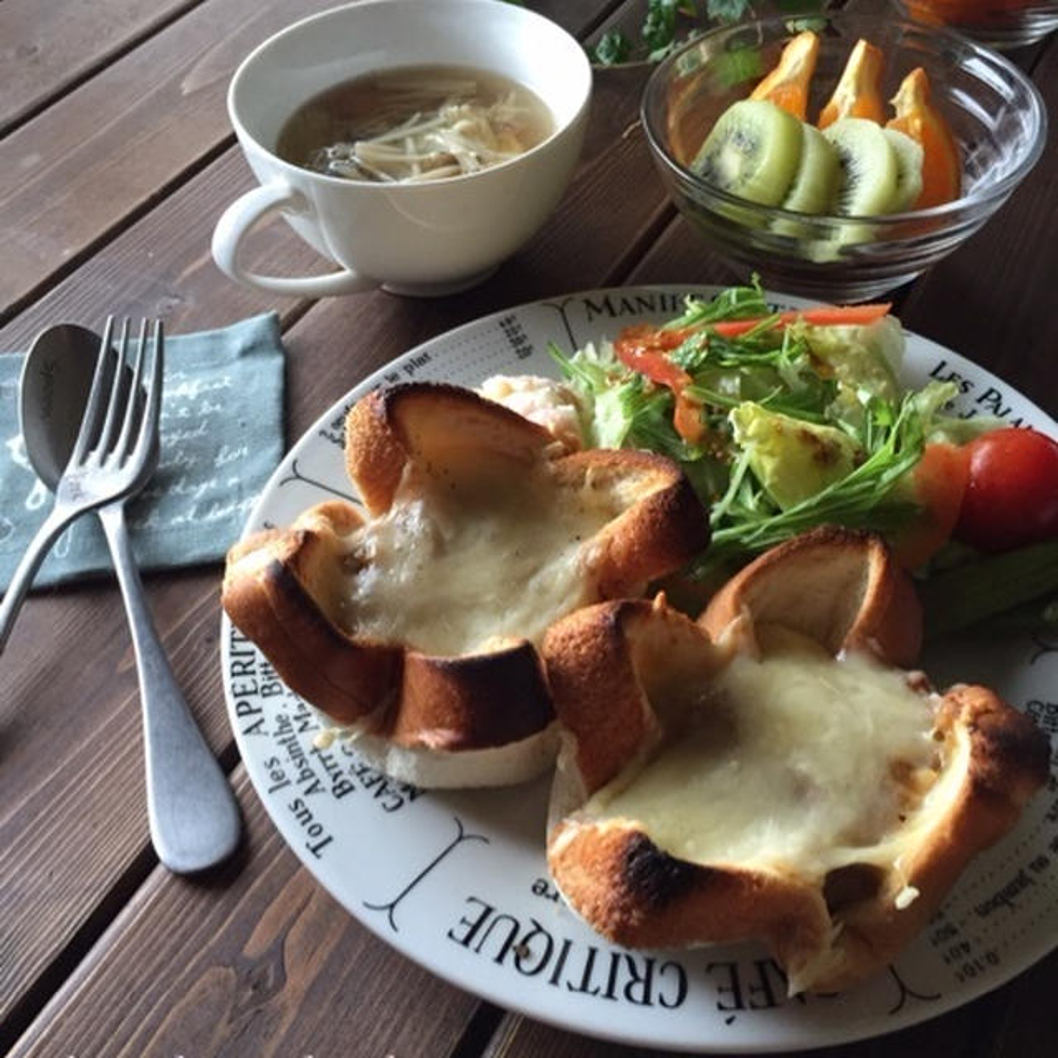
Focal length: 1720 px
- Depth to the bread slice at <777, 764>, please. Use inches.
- Approximately 15.4 in.
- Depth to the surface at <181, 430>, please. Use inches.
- Approximately 21.0 in.
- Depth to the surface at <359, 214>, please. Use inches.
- Approximately 20.5 in.
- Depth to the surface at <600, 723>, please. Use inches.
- Approximately 15.9 in.
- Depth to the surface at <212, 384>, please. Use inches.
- Approximately 21.6 in.
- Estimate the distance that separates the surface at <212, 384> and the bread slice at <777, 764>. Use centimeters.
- Approximately 24.3 cm.
